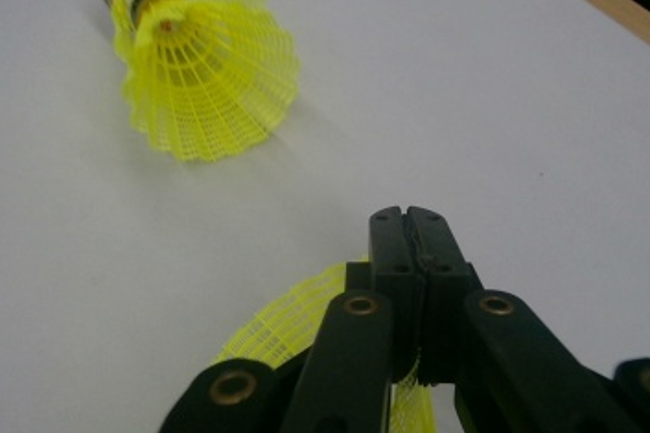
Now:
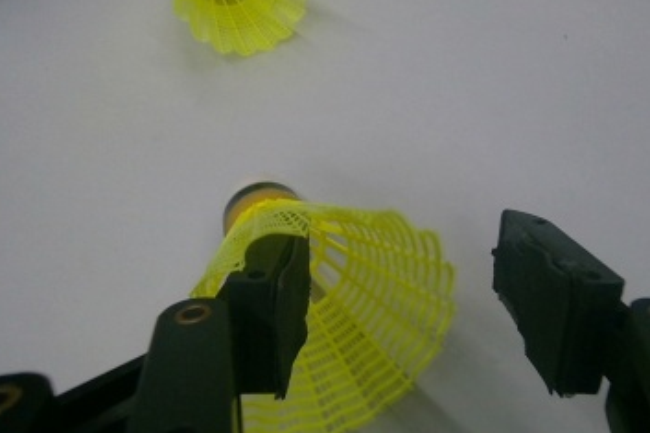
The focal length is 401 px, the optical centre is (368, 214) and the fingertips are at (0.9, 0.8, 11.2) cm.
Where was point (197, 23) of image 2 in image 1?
[154, 122]
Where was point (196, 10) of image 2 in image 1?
[152, 103]
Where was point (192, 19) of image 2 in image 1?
[149, 120]
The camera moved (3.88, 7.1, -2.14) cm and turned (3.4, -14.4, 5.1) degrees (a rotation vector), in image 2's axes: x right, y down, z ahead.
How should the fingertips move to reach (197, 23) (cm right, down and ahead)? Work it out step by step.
Match in image 1: (154, 122)
Lens distortion: small
Corrected for the turn = (154, 122) rotated by (-3.4, 14.4, -5.1) degrees = (266, 167)
Parallax in y = 167 - 23 = 144 px
Pixels from centre = 167 - 214 = -47 px
Depth = (focal length × move down - pixels from centre × move ahead) / parallax = (401 × 7.1 - (-47) × (-2.14)) / 144 = (2847.1 - 100.58) / 144 = 2746.52 / 144 = 19.1 cm
Right of the camera = (x - centre x) × depth / focal length = (197 - 368) × 19.1 / 401 = -8.1 cm
Down from the camera = (y - centre y) × depth / focal length = (23 - 214) × 19.1 / 401 = -9.1 cm
From the fingertips = (right, down, depth) - fingertips = (-8.1, -9.1, 19.1) - (0.9, 0.8, 11.2) = (-9.0, -9.9, 7.9) cm
Between the fingers? no
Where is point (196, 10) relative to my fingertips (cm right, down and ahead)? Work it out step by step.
Match in image 1: (152, 103)
Lens distortion: small
Corrected for the turn = (152, 103) rotated by (-3.4, 14.4, -5.1) degrees = (264, 151)
Parallax in y = 151 - 10 = 141 px
Pixels from centre = 151 - 214 = -63 px
Depth = (focal length × move down - pixels from centre × move ahead) / parallax = (401 × 7.1 - (-63) × (-2.14)) / 141 = (2847.1 - 134.82) / 141 = 2712.28 / 141 = 19.2 cm
Right of the camera ≈ -8.4 cm
Down from the camera ≈ -9.9 cm
From the fingertips = (right, down, depth) - fingertips = (-8.4, -9.9, 19.2) - (0.9, 0.8, 11.2) = (-9.3, -10.7, 8.0) cm
Between the fingers? no
